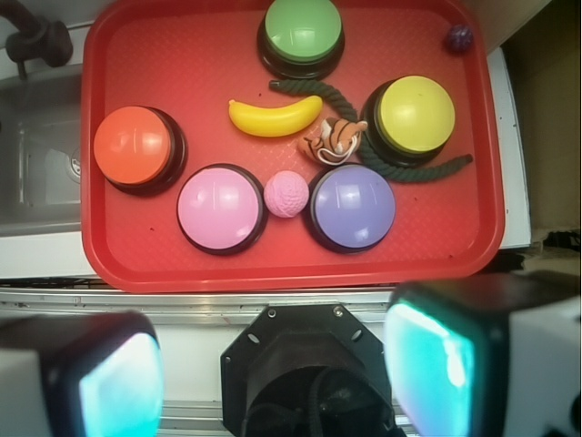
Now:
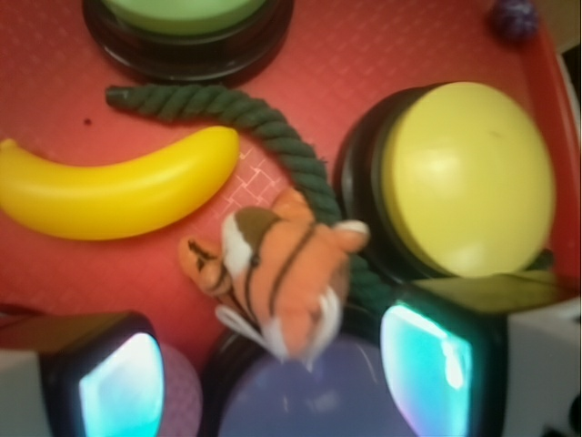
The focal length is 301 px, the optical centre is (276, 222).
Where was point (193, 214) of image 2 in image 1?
[302, 131]
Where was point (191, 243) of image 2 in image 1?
[304, 138]
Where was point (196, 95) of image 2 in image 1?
[306, 84]
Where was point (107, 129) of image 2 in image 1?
[268, 98]
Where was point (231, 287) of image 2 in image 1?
[323, 143]
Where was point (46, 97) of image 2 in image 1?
[242, 84]
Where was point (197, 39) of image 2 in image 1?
[308, 63]
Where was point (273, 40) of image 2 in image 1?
[335, 61]
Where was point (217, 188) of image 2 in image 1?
[314, 118]
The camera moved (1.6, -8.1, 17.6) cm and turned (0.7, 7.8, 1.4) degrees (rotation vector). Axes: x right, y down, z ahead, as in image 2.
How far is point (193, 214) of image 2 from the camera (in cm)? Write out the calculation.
Same point in image 1: (302, 131)
Lens distortion: small
With the camera's turn undone = (302, 131) rotated by (-0.7, -7.8, -1.4) degrees = (259, 135)
Shift in y = 135 - 214 = -79 px
Pixels from centre = 135 - 222 = -87 px
Depth = (focal length * move down - pixels from centre * move ahead) / shift = (301 * (-8.1) - (-87) * 17.6) / (-79) = (-2438.1 - (-1531.2)) / (-79) = -906.9 / (-79) = 11.5 cm
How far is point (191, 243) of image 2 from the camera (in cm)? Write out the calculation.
Same point in image 1: (304, 138)
Lens distortion: small
With the camera's turn undone = (304, 138) rotated by (-0.7, -7.8, -1.4) degrees = (261, 142)
Shift in y = 142 - 243 = -101 px
Pixels from centre = 142 - 222 = -80 px
Depth = (focal length * move down - pixels from centre * move ahead) / shift = (301 * (-8.1) - (-80) * 17.6) / (-101) = (-2438.1 - (-1408)) / (-101) = -1030.1 / (-101) = 10.2 cm
